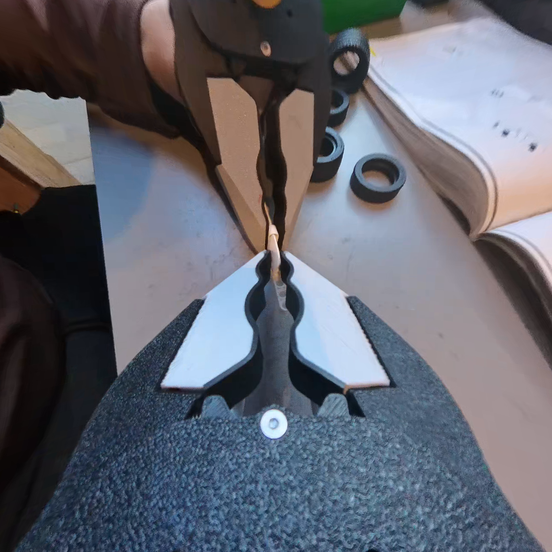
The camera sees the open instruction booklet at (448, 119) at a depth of 19.2 centimetres.
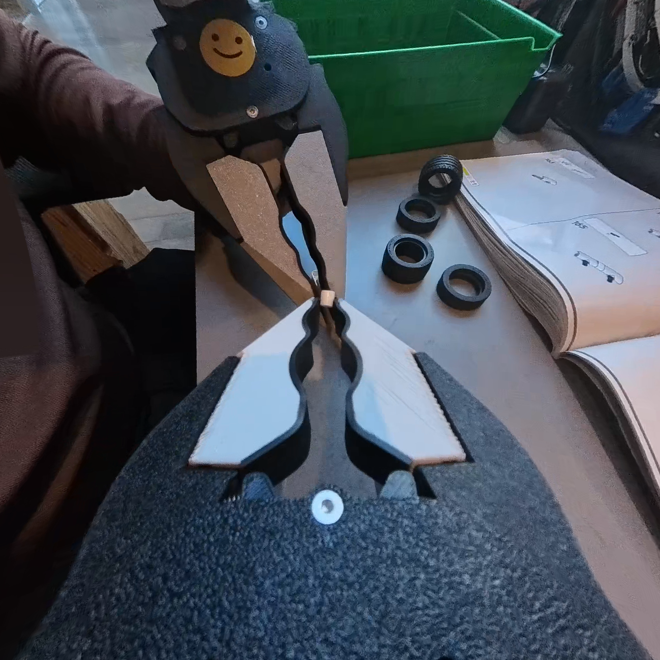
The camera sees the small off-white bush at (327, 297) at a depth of 14.7 centimetres.
